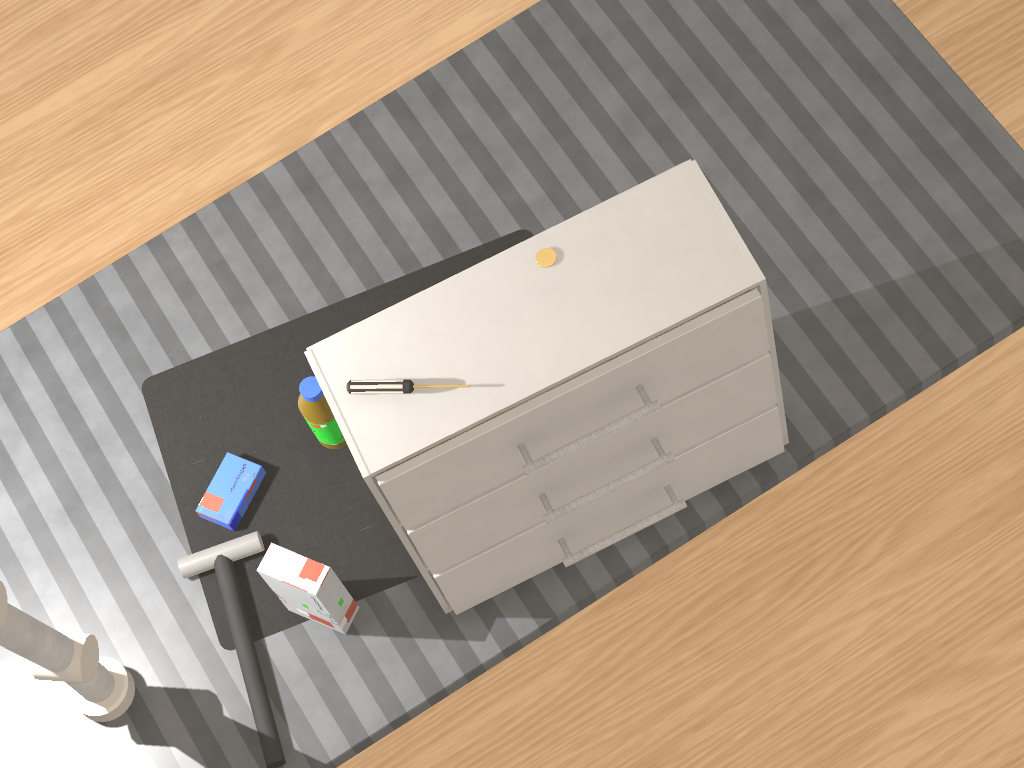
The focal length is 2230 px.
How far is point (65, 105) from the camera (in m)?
4.102
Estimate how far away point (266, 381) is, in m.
3.014
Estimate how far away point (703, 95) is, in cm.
308.4
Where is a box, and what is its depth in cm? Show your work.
Position in the image: (231, 491)
Edge pixels: (214, 522), (247, 460)
Span in the image = sqrt((247 - 214)^2 + (522 - 460)^2) = 70 px
Actual span ≈ 9.2 cm
Distance from the camera = focal length * actual span / span in the image = 2230 * 9.2 / 70 = 293.1 cm
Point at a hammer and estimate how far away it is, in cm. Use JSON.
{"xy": [241, 632], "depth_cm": 284.3}
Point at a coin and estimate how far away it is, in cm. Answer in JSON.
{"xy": [546, 257], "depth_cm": 248.8}
